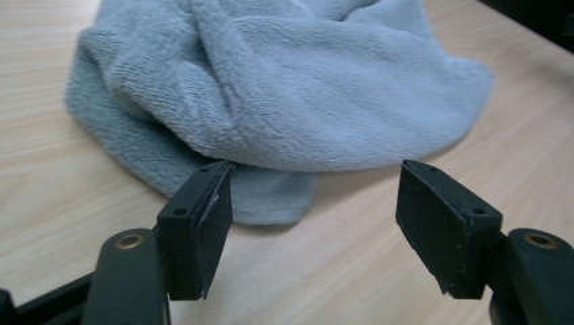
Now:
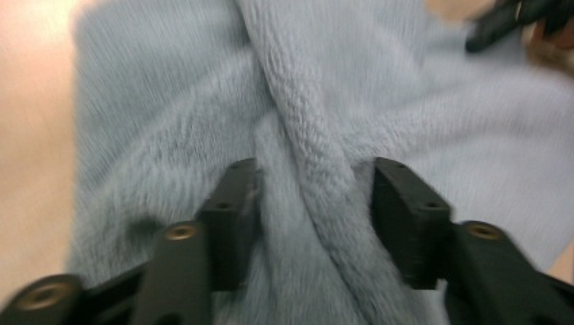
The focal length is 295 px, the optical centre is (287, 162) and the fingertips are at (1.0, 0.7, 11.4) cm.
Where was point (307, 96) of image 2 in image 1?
[428, 131]
